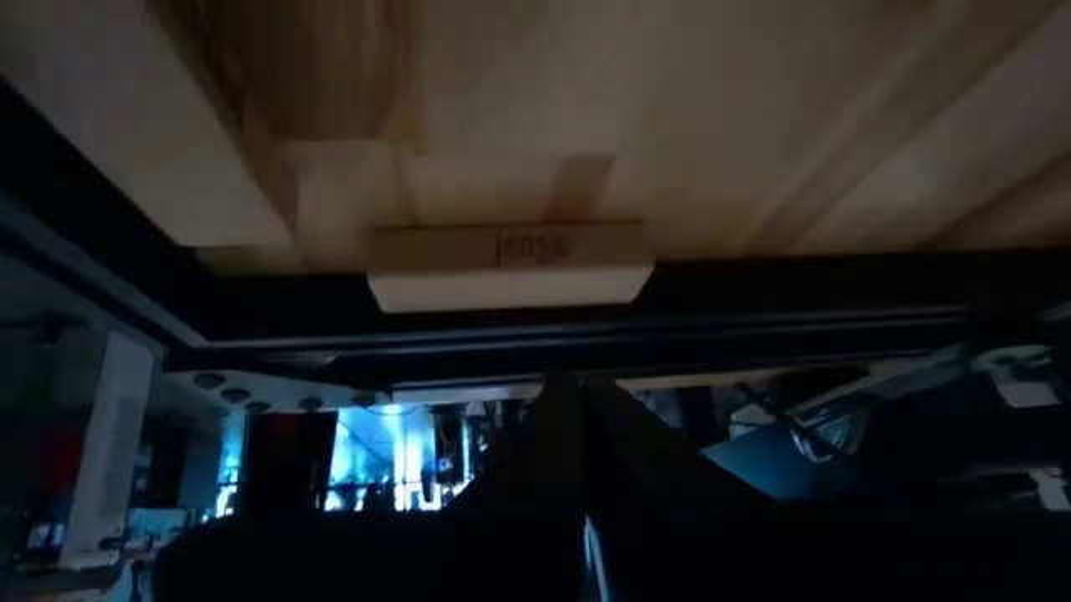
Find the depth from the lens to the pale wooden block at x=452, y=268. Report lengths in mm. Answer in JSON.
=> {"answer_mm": 140}
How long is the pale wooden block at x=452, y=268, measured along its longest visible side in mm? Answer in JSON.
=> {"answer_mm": 75}
